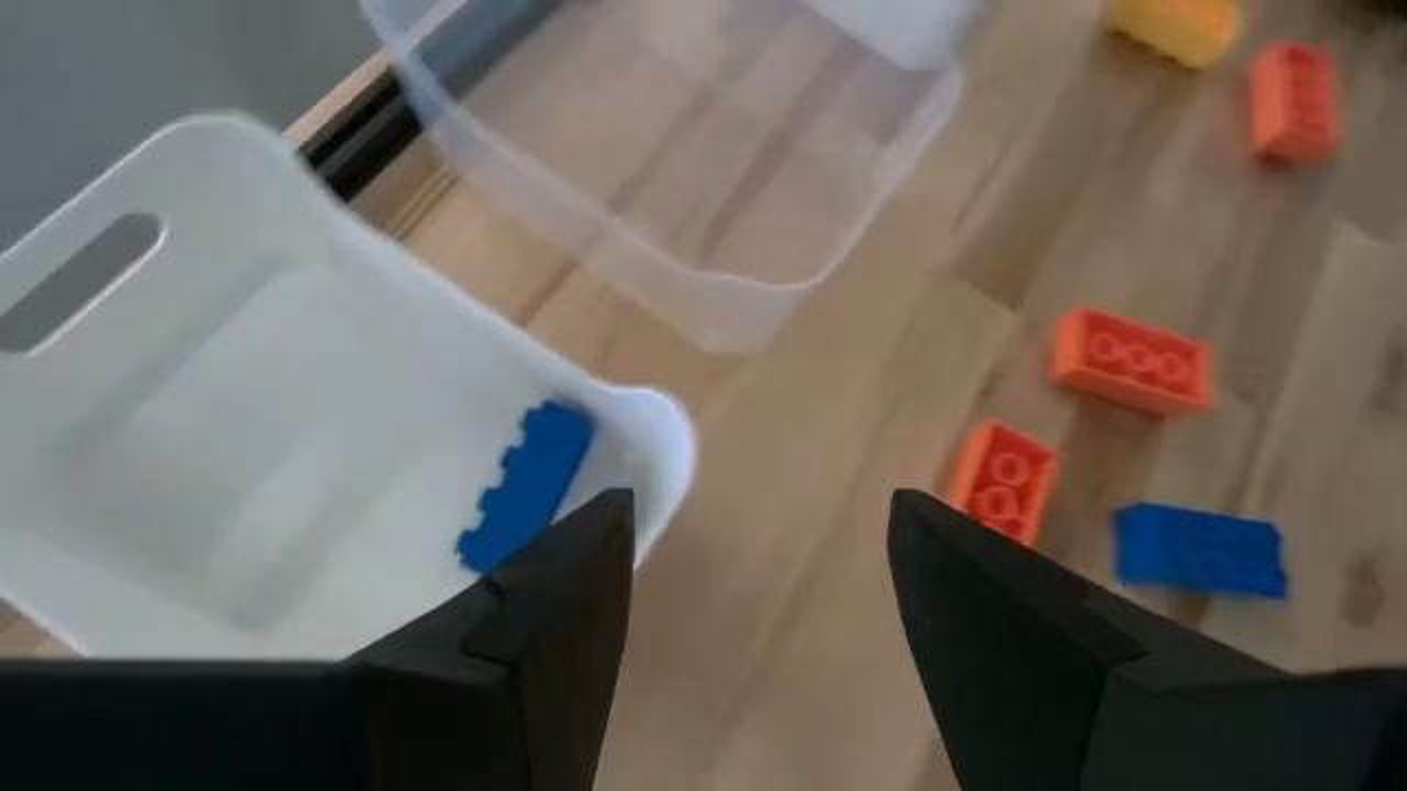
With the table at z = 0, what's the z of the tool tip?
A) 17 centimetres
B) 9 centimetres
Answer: A
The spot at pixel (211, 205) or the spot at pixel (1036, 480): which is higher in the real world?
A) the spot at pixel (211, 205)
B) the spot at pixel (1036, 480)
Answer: A
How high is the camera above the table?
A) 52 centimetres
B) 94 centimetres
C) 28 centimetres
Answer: C
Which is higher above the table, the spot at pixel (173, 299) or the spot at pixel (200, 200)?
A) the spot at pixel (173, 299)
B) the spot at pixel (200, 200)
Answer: B
